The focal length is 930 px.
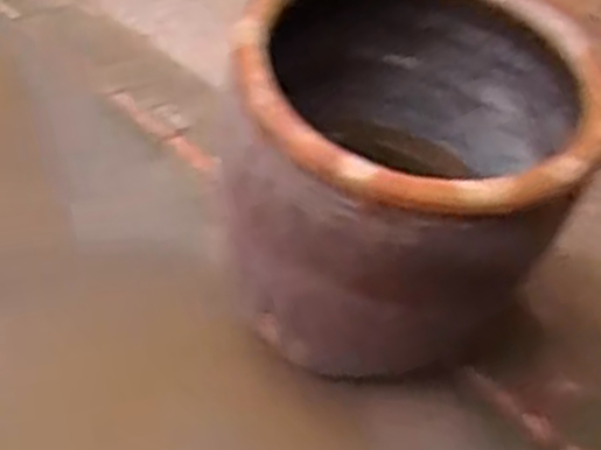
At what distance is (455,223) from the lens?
1.503 m

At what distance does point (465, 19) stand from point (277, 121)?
60.3 centimetres

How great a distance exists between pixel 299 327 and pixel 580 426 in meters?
0.630

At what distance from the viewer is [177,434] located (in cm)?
185.9

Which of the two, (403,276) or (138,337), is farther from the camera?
(138,337)

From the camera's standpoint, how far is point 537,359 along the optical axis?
2258mm

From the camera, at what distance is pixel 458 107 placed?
2.085 metres

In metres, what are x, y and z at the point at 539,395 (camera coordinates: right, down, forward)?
(0.494, 0.359, 2.114)

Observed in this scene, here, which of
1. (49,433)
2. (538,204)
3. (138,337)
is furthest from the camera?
(138,337)

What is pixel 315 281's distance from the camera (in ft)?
5.636

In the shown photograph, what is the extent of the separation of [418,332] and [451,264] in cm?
22.2

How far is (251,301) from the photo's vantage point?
1873 mm

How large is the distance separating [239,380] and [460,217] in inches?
26.70

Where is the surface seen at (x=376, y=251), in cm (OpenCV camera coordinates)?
(11.4, 4.0, 149.2)

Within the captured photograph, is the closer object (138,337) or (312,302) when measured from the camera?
(312,302)

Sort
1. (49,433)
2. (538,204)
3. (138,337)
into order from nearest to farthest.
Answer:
1. (538,204)
2. (49,433)
3. (138,337)

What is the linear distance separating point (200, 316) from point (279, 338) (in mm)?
192

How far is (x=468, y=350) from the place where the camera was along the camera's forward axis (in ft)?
7.268

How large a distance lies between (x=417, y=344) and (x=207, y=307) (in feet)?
1.581

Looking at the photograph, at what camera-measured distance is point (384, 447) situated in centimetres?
188.4

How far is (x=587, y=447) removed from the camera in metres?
2.005

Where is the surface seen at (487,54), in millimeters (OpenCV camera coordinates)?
(374, -351, 1977)

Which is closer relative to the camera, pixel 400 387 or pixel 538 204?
pixel 538 204
